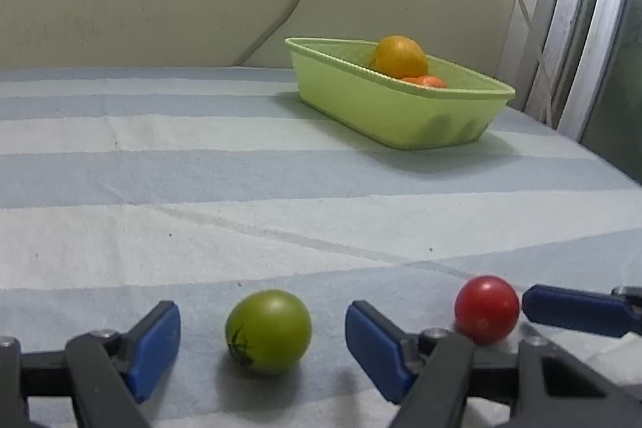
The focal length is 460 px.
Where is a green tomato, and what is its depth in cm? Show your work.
Pixel: (268, 332)
Endpoints: (244, 367), (293, 294)
Size in the image = √((293 - 244)² + (367 - 294)²) = 88 px
Physical size ≈ 2.9 cm
Depth = focal length · physical size / size in the image = 460 · 2.9 / 88 = 15.2 cm
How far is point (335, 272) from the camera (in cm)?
20.4
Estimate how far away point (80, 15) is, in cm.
43.3
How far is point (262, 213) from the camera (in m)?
0.237
